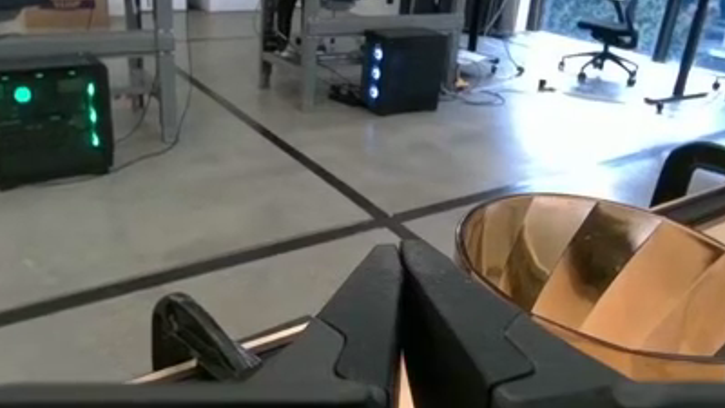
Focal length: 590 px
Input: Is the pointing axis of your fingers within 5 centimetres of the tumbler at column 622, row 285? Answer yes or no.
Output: No.
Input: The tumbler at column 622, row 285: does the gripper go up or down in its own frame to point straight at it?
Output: Down.
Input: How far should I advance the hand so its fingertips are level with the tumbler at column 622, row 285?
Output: Approximately 7.9 centimetres.
